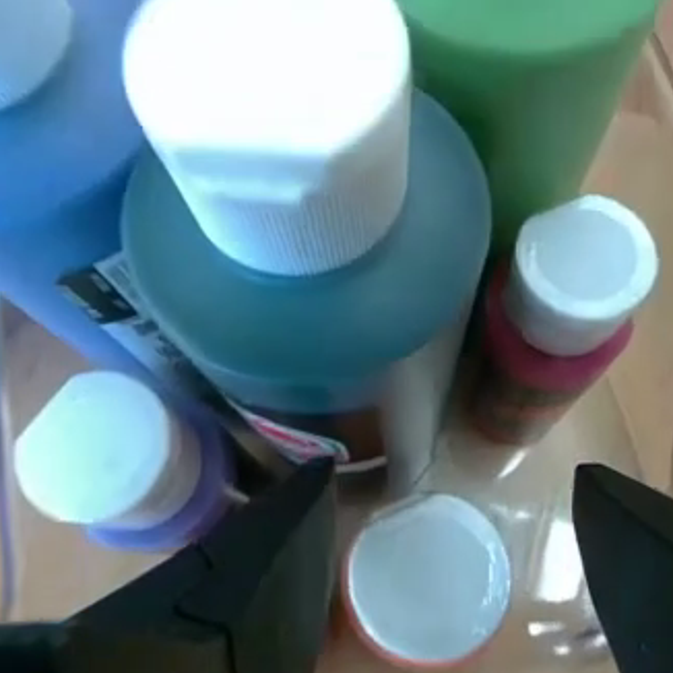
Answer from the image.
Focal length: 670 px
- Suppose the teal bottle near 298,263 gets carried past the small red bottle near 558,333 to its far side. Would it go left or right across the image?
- Right.
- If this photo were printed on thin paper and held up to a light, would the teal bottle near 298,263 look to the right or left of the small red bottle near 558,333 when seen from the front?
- Left.
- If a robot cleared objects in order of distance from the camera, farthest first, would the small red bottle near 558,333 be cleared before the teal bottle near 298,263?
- Yes.
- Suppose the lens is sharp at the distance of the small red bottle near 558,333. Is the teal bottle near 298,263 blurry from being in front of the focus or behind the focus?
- In front of the focus.
